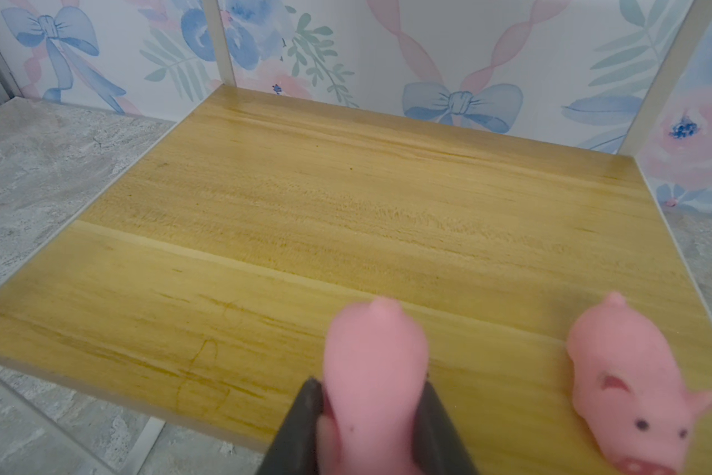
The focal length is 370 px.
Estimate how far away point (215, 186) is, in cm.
20.4
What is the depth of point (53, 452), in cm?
25.2
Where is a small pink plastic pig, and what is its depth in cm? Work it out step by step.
Position in the image: (634, 402)
Opposite edges: (592, 431), (672, 354)
Apparent span = √((672 − 592)² + (431 − 354)²) = 111 px
Real span ≈ 3.5 cm
Distance = focal length × real span ÷ apparent span = 370 × 3.5 ÷ 111 = 11.7 cm
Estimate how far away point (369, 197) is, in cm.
20.2
